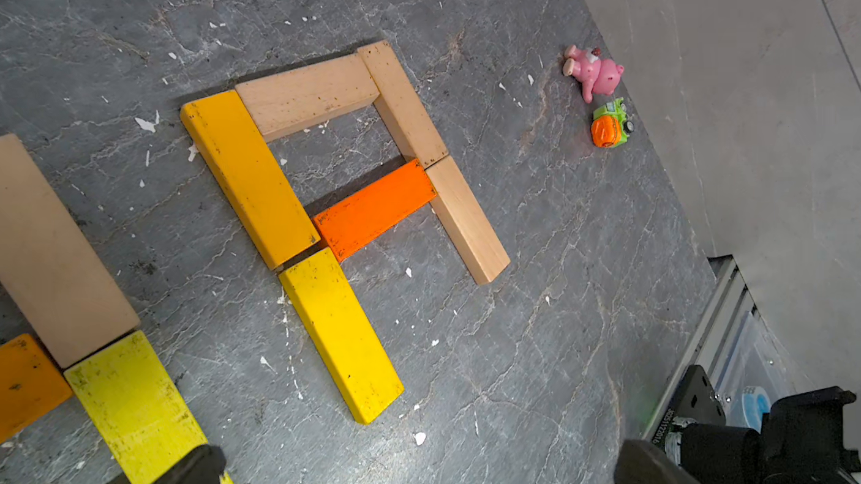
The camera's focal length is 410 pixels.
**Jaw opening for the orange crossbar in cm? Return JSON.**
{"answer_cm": 2.8}

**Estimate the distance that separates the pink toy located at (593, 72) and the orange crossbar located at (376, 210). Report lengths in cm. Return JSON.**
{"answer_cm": 31.4}

